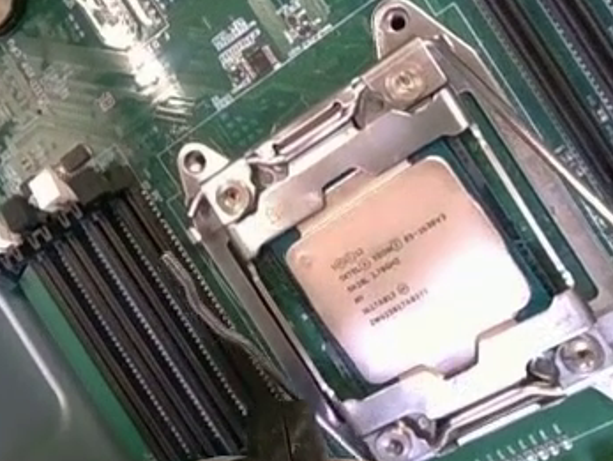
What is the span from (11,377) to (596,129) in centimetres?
14.6

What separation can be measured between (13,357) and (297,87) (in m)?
0.10

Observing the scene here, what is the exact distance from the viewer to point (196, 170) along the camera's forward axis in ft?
0.55

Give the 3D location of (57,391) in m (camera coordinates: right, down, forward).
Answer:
(-0.066, 0.043, 0.179)

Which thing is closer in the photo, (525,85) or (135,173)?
(525,85)

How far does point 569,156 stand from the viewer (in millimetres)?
151

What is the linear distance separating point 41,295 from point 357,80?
0.10 m

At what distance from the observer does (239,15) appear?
0.526 ft

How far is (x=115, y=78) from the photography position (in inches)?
6.63

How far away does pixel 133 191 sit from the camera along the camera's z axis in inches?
6.60

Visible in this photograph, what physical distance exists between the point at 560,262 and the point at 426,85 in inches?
1.86

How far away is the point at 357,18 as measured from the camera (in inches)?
6.14

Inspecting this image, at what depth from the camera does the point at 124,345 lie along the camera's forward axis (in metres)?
0.18

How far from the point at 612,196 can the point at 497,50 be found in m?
0.04

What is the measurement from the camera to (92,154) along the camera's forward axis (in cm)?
17.3

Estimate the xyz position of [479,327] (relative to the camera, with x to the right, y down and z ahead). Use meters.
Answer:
(0.037, 0.021, 0.156)

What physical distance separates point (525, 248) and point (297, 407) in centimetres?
5.9

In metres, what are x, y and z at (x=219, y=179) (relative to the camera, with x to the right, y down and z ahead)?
(-0.021, -0.012, 0.163)

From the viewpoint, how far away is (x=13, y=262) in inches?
6.63
